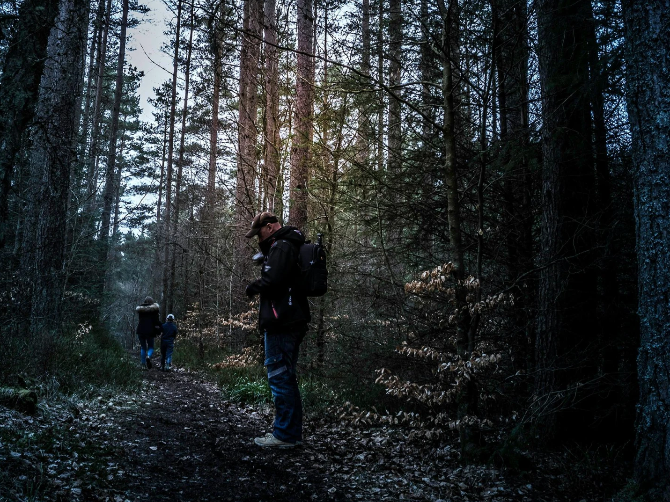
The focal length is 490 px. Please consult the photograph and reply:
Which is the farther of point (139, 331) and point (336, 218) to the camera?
point (139, 331)

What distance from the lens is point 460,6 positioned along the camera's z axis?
5.52 meters

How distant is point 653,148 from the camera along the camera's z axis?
12.7 feet

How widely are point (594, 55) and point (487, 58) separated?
128 cm

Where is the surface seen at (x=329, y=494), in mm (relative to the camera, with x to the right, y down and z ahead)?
(-73, 2084, 4301)

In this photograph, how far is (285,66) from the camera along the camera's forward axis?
8471 mm

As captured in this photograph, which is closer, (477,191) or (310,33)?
(477,191)

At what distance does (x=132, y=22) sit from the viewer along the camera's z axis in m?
8.47

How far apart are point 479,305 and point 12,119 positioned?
182 inches

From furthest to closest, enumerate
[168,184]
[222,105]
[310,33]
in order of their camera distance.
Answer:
[168,184]
[222,105]
[310,33]

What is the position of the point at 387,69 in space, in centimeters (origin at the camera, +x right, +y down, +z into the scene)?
(76, -277, 754)

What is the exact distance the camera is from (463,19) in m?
5.81

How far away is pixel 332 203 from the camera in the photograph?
834 centimetres

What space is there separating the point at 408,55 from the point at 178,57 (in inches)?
226

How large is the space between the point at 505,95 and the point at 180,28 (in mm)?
5521

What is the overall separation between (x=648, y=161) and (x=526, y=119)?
3594 millimetres

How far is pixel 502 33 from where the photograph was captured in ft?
18.9

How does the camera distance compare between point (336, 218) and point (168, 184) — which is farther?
point (168, 184)

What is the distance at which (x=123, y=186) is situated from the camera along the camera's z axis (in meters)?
27.7

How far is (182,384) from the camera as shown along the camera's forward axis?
453 inches

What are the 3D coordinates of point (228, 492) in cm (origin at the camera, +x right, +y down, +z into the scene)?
(-92, 204, 413)

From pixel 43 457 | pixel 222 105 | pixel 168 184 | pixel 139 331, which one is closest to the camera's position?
pixel 43 457

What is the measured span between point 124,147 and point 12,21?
28.4m
